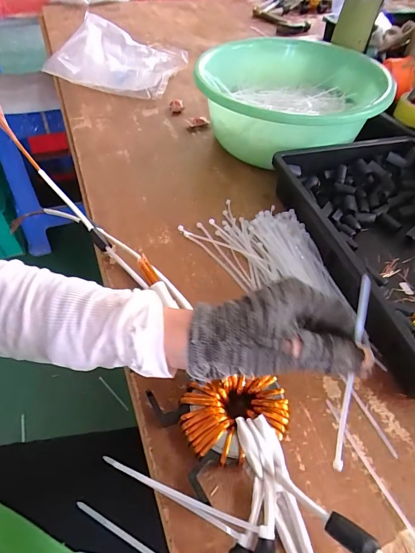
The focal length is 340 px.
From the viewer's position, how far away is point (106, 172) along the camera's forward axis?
551 millimetres

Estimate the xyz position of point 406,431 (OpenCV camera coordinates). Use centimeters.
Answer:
(18.3, 14.3, 31.4)

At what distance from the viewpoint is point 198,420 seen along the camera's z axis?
0.276 m

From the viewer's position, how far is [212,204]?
51.6 centimetres

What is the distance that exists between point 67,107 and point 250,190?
43.5 centimetres

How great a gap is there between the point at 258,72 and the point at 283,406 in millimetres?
659

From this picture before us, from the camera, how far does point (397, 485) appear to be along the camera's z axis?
0.287 m

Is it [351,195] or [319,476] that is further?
[351,195]

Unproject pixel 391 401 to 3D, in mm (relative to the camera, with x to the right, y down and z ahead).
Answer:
(178, 121, 330)

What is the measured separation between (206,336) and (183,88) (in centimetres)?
71.1

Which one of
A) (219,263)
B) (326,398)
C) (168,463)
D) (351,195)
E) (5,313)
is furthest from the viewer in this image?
(351,195)

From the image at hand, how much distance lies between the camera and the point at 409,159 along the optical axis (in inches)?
20.74

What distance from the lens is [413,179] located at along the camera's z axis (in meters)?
0.529

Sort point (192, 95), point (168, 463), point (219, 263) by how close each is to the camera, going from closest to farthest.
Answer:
point (168, 463) < point (219, 263) < point (192, 95)

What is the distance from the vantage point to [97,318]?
9.85 inches

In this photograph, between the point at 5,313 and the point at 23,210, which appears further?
the point at 23,210

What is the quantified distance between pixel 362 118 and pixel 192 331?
431 mm

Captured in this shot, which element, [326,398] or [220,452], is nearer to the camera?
[220,452]

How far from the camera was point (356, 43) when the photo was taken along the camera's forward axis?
74.3 cm

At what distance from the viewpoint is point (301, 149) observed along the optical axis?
50.7 centimetres

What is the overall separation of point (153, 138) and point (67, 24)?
66.0 centimetres

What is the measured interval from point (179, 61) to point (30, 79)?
2.147 ft

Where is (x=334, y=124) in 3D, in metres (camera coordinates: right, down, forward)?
(0.173, -0.207, 0.465)
